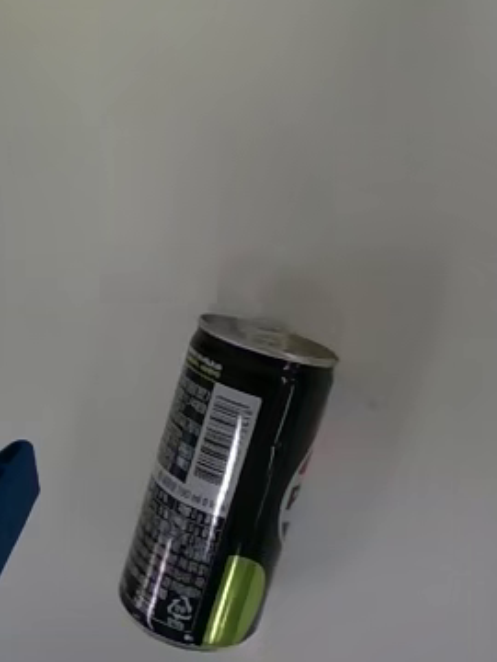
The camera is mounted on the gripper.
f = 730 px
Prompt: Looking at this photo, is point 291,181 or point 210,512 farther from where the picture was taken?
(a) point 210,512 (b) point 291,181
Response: b

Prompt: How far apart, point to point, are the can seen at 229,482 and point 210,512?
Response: 0.4 inches

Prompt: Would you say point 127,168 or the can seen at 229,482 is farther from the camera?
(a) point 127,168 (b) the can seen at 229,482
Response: a

